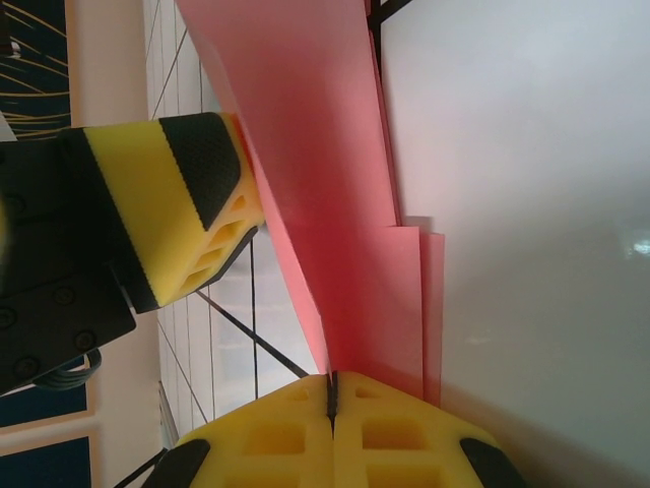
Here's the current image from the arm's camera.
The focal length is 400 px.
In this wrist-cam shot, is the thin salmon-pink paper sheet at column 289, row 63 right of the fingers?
no
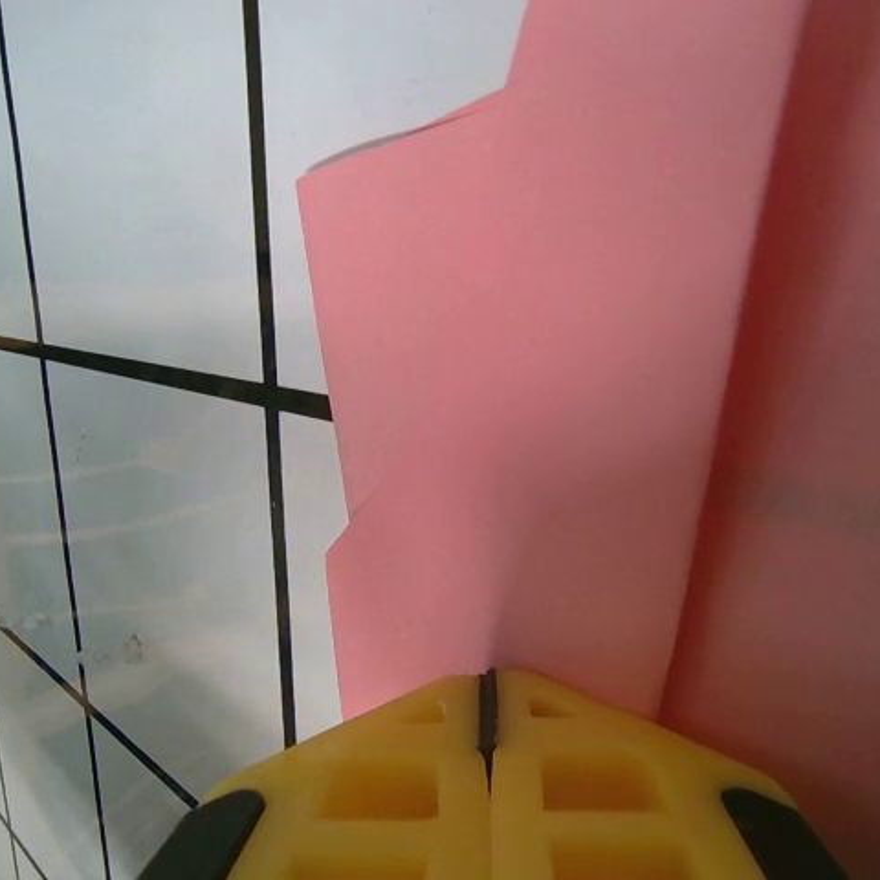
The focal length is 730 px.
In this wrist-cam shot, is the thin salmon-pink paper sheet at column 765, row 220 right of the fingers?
yes
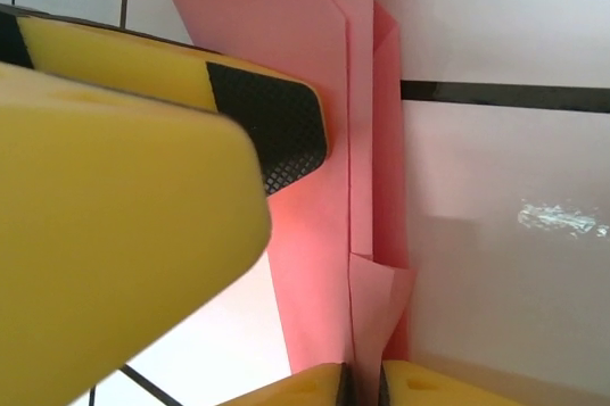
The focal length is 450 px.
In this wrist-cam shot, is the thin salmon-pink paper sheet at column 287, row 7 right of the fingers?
no
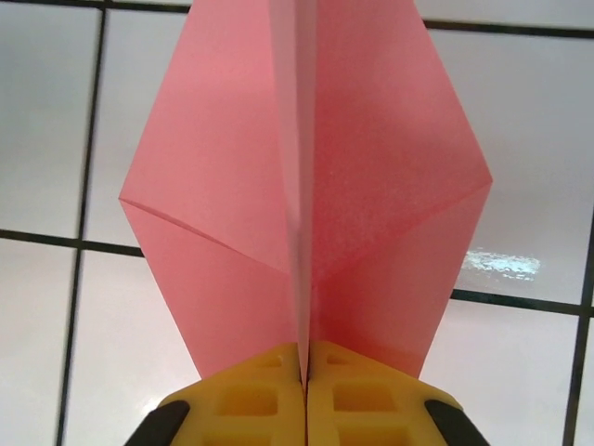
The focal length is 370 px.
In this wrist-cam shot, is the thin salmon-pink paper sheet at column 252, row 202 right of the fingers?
no
